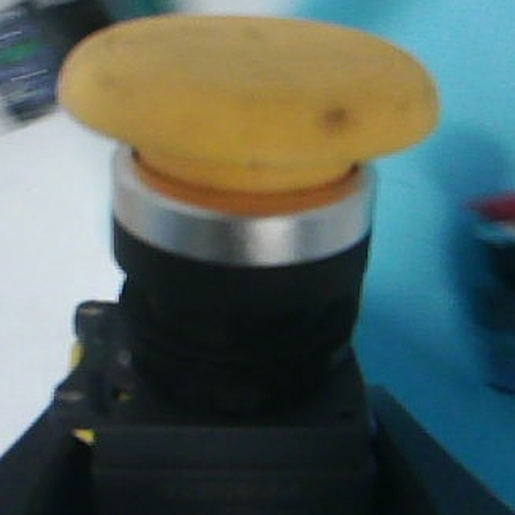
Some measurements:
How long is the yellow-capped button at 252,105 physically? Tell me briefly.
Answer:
Maybe 1.5 inches.
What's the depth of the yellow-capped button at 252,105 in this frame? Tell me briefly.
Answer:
It's about 2.9 inches away.
